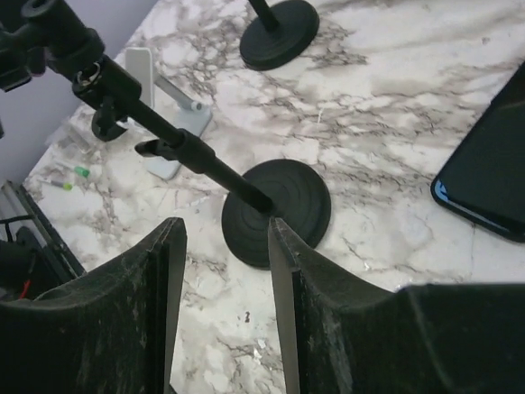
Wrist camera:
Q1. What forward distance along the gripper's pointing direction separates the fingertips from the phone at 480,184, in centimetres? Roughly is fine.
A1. About 8cm.

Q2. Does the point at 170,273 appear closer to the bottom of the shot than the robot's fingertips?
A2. Yes.

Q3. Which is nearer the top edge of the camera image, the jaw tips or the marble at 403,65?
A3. The marble at 403,65.

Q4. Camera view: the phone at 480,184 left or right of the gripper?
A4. Right.

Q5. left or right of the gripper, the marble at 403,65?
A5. Right.

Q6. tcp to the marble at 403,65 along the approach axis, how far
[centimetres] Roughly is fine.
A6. About 23cm.

